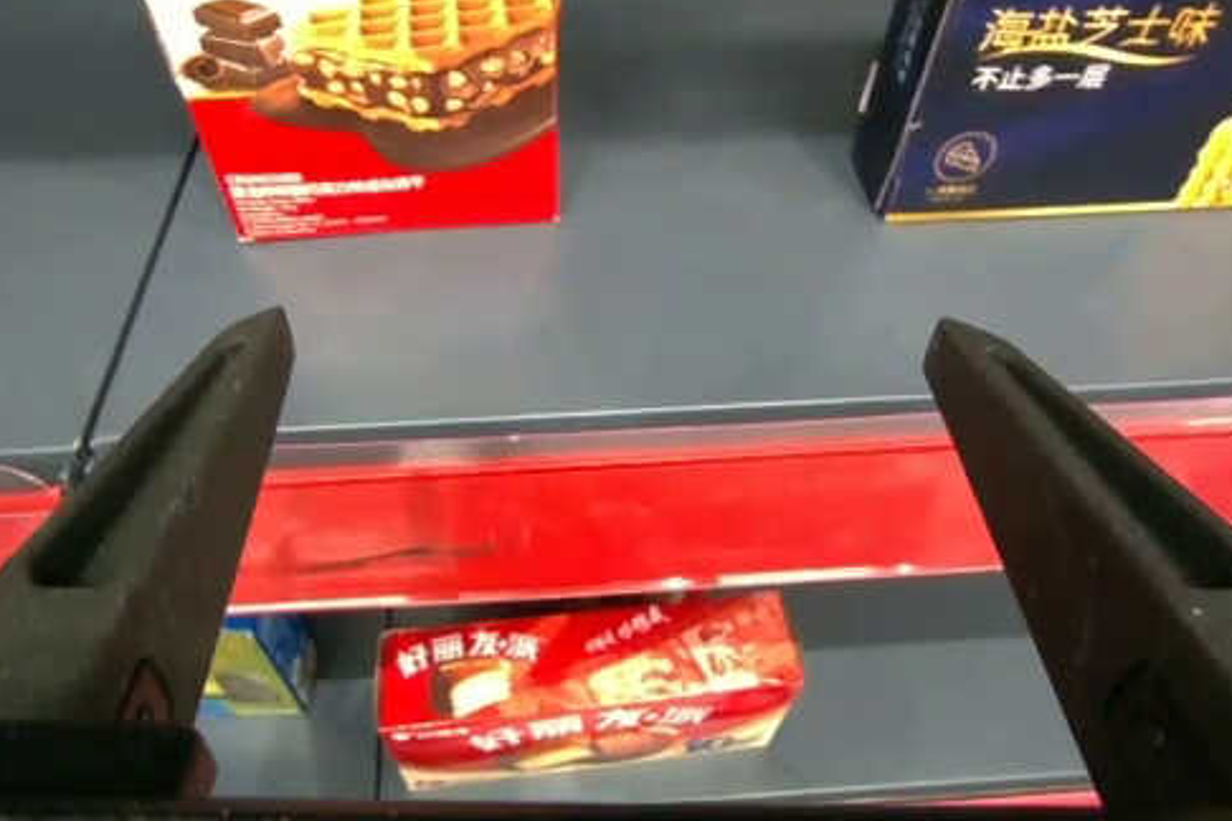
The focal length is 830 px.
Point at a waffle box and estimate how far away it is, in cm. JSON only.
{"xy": [371, 62], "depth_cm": 21.3}
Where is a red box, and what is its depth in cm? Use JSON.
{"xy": [589, 682], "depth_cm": 46.6}
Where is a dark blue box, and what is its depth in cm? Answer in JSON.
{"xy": [1119, 62], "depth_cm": 21.8}
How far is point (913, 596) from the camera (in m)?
0.601
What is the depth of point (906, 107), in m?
0.232
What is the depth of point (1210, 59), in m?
0.219
